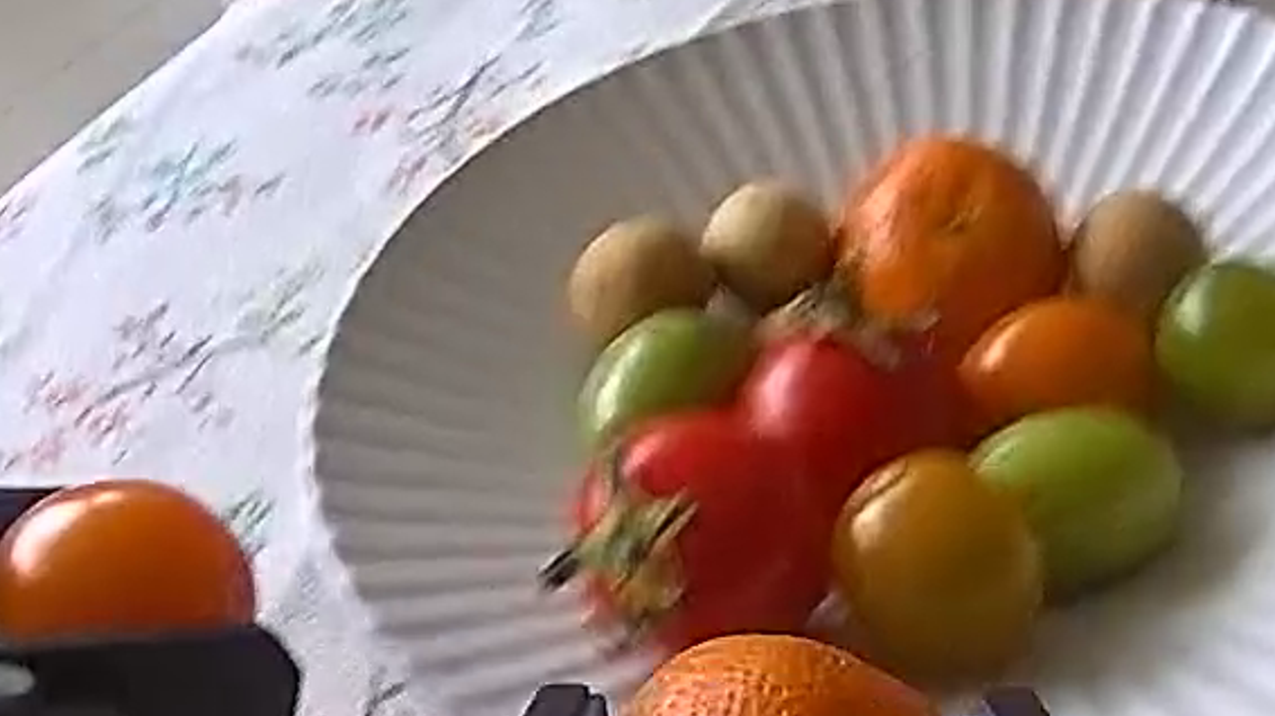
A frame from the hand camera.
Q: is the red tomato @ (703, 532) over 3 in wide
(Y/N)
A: N.
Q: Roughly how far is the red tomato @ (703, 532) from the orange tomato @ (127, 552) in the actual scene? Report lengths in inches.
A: 3 in.
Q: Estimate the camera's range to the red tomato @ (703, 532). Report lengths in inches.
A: 9 in.
